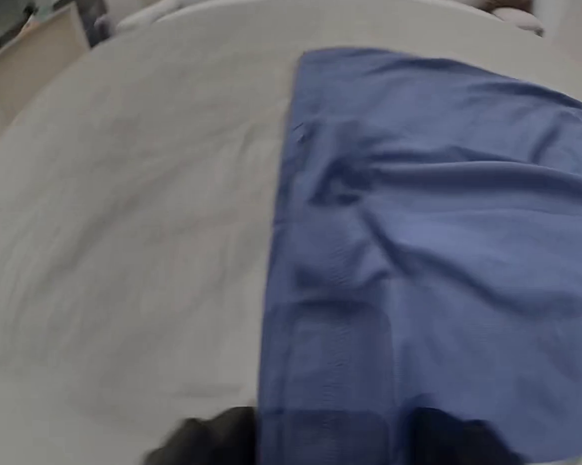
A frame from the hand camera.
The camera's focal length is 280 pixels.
<question>For this image, determine the depth of the spot at pixel x=185, y=228. I need it in cm. A rough figure will do. Number only.</question>
<answer>15</answer>
<question>Where along the depth axis is the spot at pixel x=287, y=62, counting from the camera? I need it in cm. A rough figure will do. Number only.</question>
<answer>26</answer>
<question>Under 52 centimeters from the camera, the spot at pixel x=182, y=130? Reply YES or NO.</question>
<answer>YES</answer>
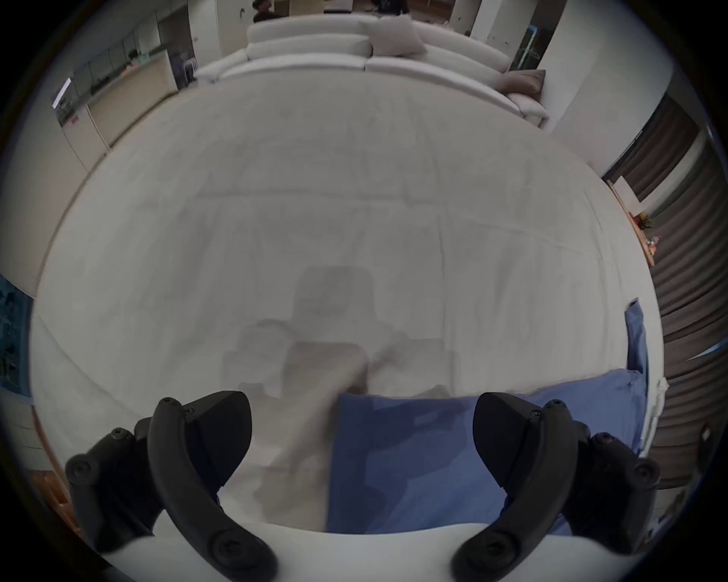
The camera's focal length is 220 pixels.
<question>For this image, determine the depth of the spot at pixel x=552, y=260. I need it in cm. A rough figure will do. Number only.</question>
<answer>18</answer>
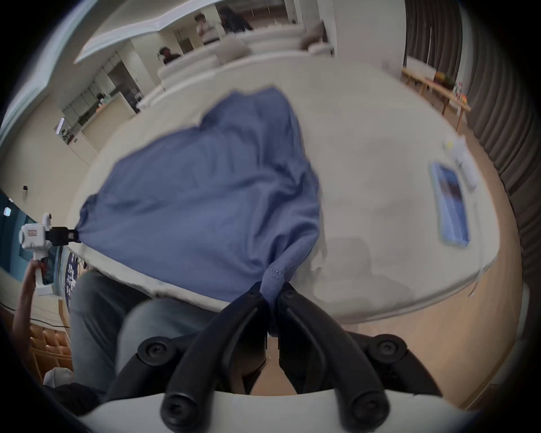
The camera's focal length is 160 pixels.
<question>For this image, determine the depth of the spot at pixel x=184, y=123. I need it in cm. A rough figure will do. Number only.</question>
<answer>39</answer>
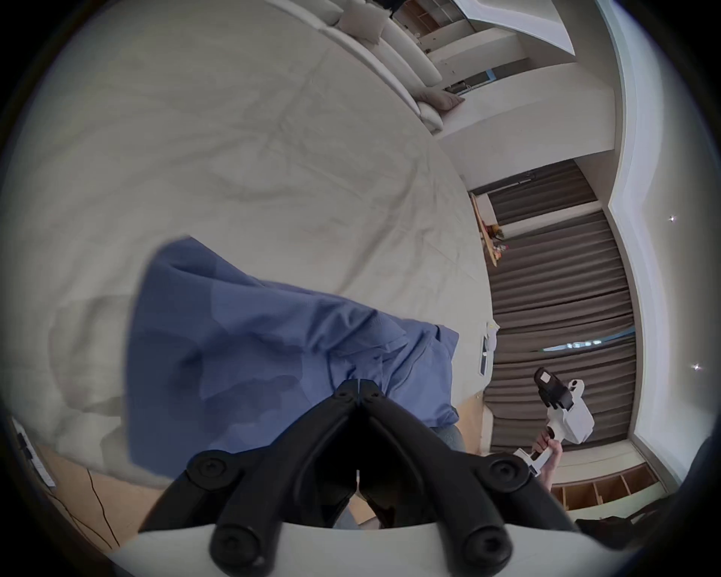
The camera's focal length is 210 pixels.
<question>For this image, determine the depth of the spot at pixel x=395, y=206. I need it in cm. A rough figure will do. Number only.</question>
<answer>33</answer>
